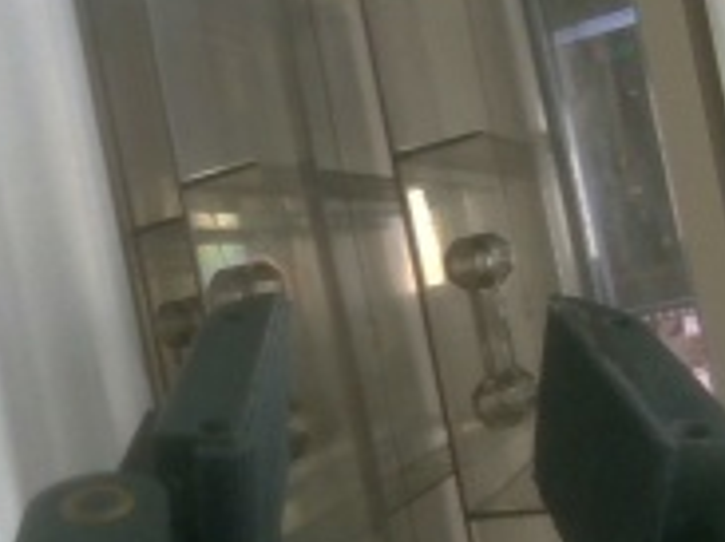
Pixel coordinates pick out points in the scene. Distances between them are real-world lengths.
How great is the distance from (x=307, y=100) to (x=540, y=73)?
0.043m

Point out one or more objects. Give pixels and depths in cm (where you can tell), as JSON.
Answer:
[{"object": "box", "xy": [334, 227]}, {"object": "handle", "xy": [485, 330], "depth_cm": 16.0}]

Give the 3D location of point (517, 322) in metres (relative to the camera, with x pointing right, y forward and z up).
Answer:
(0.028, 0.158, -0.010)

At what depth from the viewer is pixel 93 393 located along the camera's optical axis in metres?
0.187

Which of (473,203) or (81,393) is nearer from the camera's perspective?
(473,203)

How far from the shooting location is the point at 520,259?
0.520ft

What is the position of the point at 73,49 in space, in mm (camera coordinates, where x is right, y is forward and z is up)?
(-68, 201, 52)

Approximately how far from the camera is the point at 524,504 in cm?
15.9

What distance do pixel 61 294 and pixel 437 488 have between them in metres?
0.090

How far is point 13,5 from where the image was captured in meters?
0.188

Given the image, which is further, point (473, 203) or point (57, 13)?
point (57, 13)

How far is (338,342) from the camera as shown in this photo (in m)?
0.162

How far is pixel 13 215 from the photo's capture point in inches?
6.96

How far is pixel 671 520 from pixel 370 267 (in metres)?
0.098

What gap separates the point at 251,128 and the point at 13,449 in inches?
3.07

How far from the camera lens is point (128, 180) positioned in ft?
0.655

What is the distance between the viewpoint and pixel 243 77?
163mm

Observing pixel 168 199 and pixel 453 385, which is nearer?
pixel 453 385
